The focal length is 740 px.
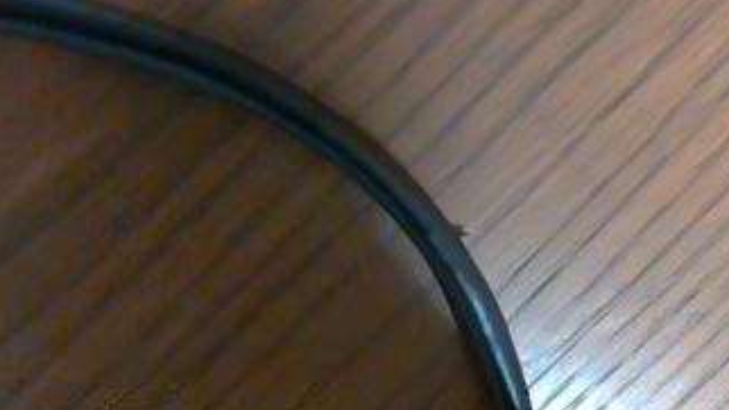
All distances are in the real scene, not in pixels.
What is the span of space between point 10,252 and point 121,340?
13 millimetres

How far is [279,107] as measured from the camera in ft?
0.258

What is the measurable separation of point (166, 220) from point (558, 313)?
4.6 cm

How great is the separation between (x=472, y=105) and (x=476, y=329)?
0.026 m

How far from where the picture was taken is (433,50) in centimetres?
8.1

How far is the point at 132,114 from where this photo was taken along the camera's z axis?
78mm

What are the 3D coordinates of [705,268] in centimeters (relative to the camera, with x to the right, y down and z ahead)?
(4.5, 0.8, 9.1)

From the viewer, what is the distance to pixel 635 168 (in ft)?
0.285

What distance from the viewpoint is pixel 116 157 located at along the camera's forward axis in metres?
0.078

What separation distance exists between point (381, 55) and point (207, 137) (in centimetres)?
2.0

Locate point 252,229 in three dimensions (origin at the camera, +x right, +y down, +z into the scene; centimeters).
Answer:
(-1.1, 0.3, 8.1)

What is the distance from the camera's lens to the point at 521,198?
0.085 metres

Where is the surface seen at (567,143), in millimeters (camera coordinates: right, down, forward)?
(24, -7, 85)

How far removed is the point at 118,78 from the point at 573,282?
0.054 metres

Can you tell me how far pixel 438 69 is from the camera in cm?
8.2

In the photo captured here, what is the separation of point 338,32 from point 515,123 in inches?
0.85

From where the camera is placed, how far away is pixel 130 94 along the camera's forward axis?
77 millimetres

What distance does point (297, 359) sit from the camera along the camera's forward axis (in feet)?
0.276
